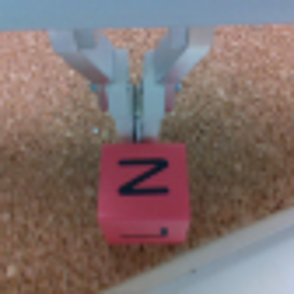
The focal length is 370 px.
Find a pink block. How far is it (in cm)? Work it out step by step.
Pixel: (141, 197)
Edges: (99, 194), (187, 194)
Size in pixels = 187 − 99 = 88 px
Real size ≈ 3.3 cm
Distance from the camera = focal length × real size ÷ size in pixels = 370 × 3.3 ÷ 88 = 13.9 cm
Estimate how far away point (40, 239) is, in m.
0.17
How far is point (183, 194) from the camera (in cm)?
13.7
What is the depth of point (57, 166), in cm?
18.6
